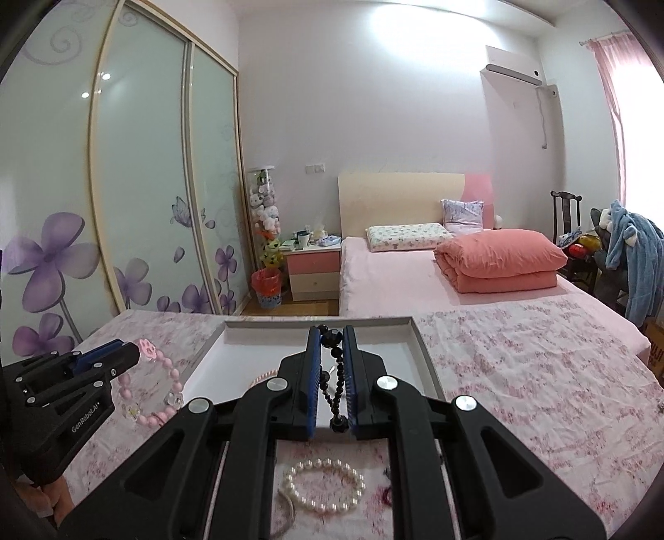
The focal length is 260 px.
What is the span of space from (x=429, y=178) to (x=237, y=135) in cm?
180.6

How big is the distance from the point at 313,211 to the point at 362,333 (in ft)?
6.591

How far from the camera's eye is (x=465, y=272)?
3.598 feet

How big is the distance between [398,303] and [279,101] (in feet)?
6.788

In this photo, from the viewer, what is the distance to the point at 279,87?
6.332 ft

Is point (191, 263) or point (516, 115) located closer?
point (191, 263)

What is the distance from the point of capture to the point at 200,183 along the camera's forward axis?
4.976ft

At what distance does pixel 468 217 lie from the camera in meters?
1.999

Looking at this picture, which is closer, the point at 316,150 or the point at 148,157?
the point at 148,157

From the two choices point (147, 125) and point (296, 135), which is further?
point (296, 135)

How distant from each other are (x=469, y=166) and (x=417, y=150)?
54.1 cm

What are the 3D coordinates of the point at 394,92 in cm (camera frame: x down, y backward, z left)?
(-162.8, -188.9, -57.3)

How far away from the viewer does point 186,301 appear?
1.378m

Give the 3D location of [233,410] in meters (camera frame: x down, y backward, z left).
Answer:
(0.041, -0.062, 0.028)

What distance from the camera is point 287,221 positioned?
7.668 ft

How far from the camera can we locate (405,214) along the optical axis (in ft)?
7.129

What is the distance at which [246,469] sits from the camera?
0.042m
